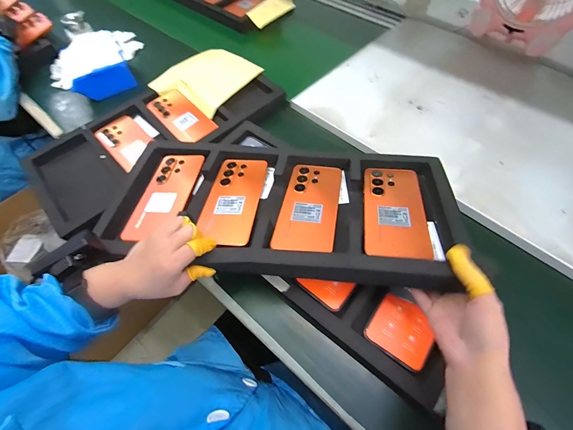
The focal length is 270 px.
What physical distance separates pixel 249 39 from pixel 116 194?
58.9cm

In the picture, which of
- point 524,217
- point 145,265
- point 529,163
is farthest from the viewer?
point 529,163

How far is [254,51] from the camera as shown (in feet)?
2.530

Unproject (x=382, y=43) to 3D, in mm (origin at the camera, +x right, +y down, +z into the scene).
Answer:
(233, -418, 674)

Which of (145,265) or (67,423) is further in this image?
(145,265)

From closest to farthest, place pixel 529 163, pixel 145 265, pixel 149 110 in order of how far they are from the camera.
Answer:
pixel 145 265 < pixel 529 163 < pixel 149 110

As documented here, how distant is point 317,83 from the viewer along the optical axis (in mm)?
608

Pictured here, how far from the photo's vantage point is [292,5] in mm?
747

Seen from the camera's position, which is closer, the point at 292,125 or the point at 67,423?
the point at 67,423

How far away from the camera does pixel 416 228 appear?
0.347 m

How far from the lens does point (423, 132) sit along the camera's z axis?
0.525m

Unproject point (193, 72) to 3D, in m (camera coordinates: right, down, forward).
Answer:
(-0.210, -0.323, 0.629)

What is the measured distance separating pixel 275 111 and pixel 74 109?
460mm

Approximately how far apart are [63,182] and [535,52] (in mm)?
1028

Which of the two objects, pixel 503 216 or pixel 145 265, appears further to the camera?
pixel 503 216

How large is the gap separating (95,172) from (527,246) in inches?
28.94

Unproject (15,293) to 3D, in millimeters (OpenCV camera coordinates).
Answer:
(-281, 81, 284)

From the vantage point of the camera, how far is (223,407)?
0.264 m

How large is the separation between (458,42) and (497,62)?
0.106 metres

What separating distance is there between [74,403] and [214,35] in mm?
904

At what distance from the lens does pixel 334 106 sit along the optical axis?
1.879ft

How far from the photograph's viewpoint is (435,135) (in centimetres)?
52.2

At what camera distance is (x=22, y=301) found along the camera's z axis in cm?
28.2
